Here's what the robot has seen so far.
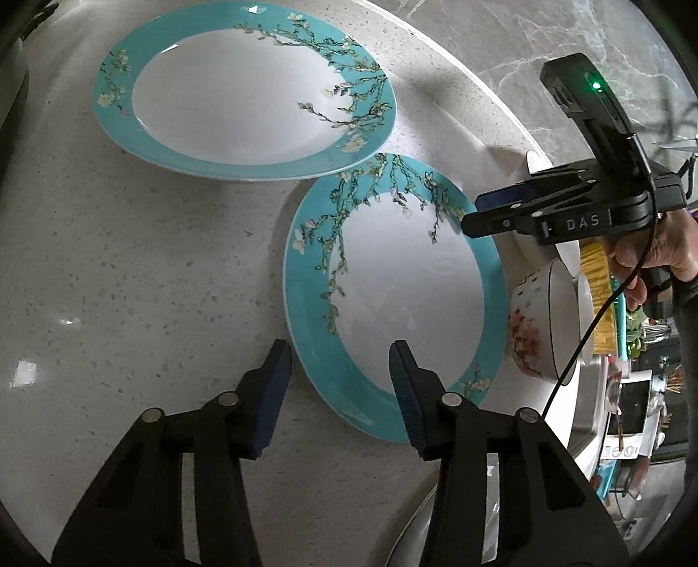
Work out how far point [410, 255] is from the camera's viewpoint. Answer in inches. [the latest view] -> Approx. 6.9 inches.
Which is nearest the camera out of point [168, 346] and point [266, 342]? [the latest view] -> Point [168, 346].
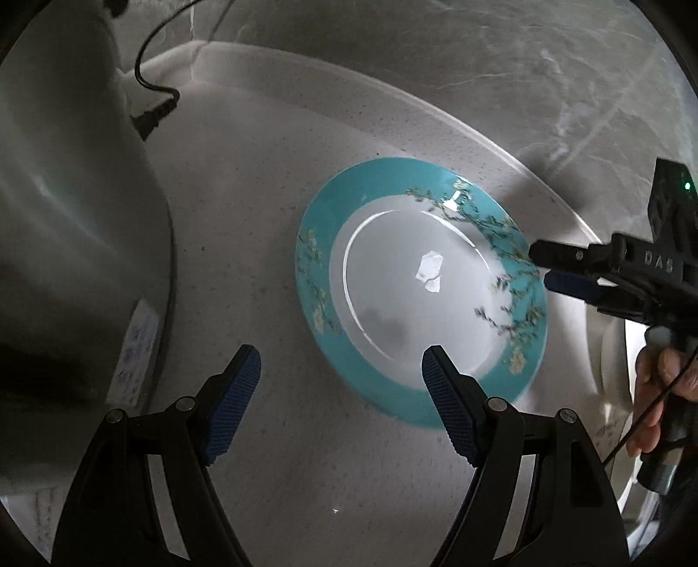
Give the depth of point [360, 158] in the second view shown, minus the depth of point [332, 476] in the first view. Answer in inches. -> 4.5 inches.
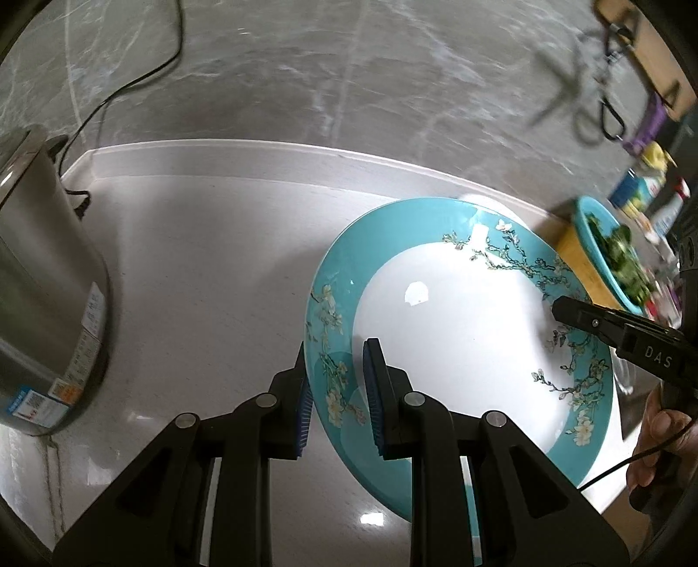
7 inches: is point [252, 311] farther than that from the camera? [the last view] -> Yes.
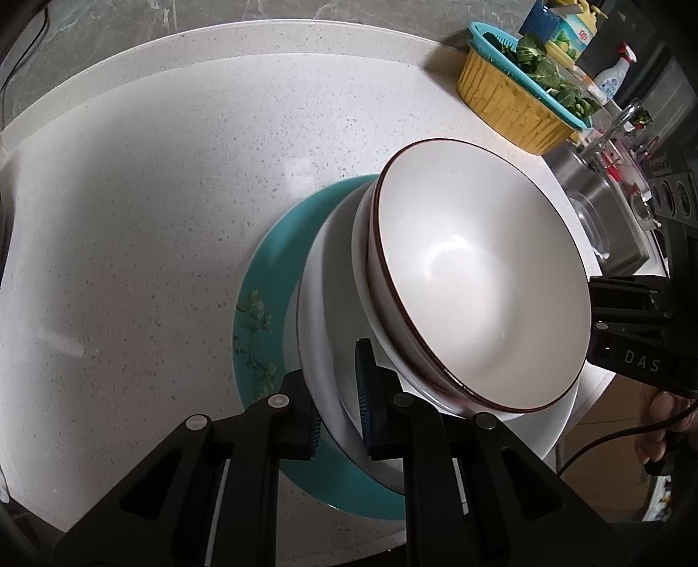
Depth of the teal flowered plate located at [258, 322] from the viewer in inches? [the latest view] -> Approx. 5.9 inches.
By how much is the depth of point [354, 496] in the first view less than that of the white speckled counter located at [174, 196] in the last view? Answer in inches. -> 2.0 inches.
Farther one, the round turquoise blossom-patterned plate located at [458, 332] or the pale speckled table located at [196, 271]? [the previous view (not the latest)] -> The pale speckled table.
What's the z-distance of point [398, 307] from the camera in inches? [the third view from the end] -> Approx. 7.3 inches.
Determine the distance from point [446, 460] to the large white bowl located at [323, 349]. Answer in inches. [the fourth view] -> Approx. 2.2 inches.
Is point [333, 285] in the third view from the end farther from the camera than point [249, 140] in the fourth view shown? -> No.
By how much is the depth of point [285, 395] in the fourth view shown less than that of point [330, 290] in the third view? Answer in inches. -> 1.8 inches.
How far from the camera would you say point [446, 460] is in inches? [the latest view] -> Approx. 2.0 inches.
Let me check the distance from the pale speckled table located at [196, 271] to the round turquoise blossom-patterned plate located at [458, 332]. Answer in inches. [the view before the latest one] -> Approx. 10.9 inches.
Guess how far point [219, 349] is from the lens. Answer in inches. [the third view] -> Approx. 9.4 inches.
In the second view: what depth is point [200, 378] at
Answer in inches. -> Approx. 5.4 inches.
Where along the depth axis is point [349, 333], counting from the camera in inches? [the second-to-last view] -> Approx. 5.2 inches.
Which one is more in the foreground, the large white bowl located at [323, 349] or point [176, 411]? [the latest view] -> The large white bowl located at [323, 349].
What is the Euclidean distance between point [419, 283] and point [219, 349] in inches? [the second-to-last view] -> Approx. 7.8 inches.
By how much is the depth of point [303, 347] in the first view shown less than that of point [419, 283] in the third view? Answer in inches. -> 1.2 inches.
